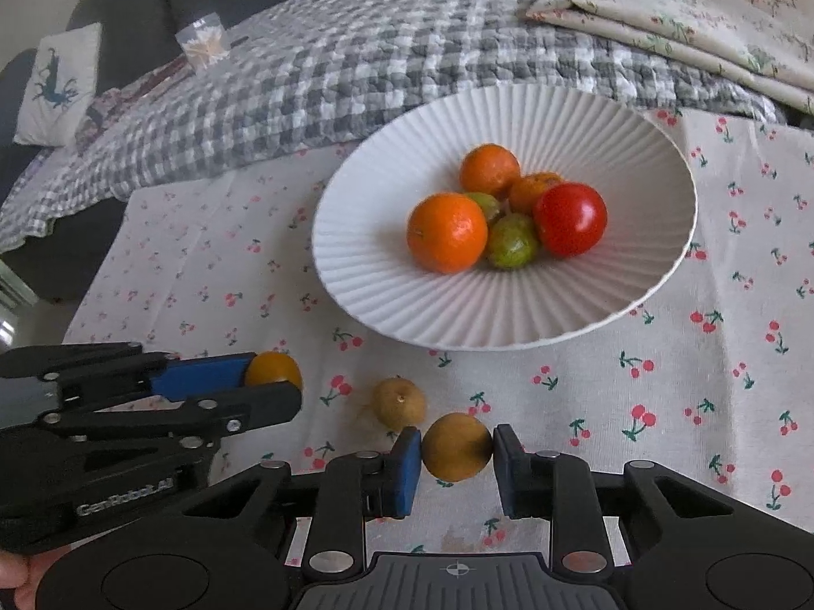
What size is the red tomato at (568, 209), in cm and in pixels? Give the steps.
Real size ≈ 3.7 cm
Edge pixels: (559, 183), (583, 254)
Apparent size = √((583 - 559)² + (254 - 183)²) = 75 px
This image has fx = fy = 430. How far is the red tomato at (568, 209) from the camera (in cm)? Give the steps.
Distance = focal length × real size / apparent size = 430 × 3.7 / 75 = 21.2 cm
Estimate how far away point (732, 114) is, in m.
0.236
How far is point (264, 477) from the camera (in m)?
0.082
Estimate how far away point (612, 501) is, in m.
0.086
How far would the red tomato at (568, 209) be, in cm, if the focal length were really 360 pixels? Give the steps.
Distance = focal length × real size / apparent size = 360 × 3.7 / 75 = 17.8 cm
